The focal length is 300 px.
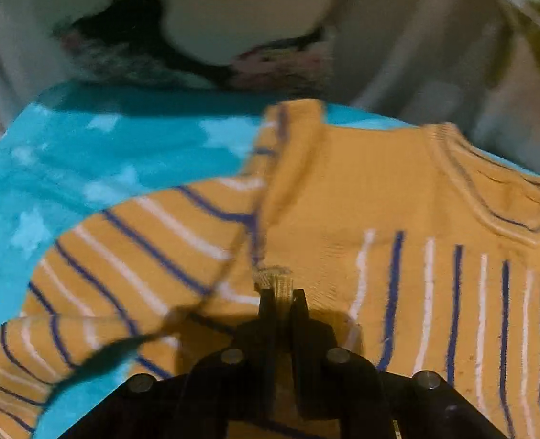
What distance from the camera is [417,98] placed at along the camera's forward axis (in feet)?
0.892

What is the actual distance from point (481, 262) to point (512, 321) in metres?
0.045

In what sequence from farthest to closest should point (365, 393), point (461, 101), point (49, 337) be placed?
point (461, 101) > point (49, 337) > point (365, 393)

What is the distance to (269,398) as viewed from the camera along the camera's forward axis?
0.067 m

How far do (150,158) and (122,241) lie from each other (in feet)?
0.273

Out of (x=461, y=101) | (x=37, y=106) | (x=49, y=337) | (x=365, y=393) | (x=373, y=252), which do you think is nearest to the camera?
(x=365, y=393)

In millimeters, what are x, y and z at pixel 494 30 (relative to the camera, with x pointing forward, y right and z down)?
(153, 188, -160)

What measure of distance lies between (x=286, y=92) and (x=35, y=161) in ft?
0.860

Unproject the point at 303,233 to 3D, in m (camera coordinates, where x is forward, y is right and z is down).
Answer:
(0.161, 0.018, 0.008)

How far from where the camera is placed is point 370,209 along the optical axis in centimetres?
17.2

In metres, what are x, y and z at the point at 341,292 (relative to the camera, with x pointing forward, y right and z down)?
(0.147, 0.037, 0.038)

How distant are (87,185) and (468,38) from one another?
0.352m

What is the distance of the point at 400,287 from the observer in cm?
14.7

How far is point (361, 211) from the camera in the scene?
17.1 cm

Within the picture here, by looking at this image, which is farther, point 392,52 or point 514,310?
point 392,52

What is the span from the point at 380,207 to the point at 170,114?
0.185 meters

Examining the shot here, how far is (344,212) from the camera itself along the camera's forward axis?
170 mm

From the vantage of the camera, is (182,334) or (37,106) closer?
(182,334)

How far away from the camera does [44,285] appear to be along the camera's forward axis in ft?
0.446

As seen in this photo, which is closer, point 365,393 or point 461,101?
point 365,393

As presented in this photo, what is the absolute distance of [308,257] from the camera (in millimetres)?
155

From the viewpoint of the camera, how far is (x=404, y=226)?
0.166 m

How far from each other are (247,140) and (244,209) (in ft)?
0.267
